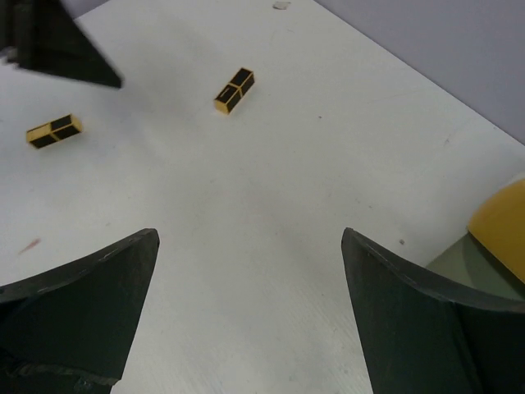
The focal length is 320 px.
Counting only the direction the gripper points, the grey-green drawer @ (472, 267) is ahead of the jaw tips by 59 mm.
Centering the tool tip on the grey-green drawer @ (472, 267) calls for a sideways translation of 200 mm to the right.
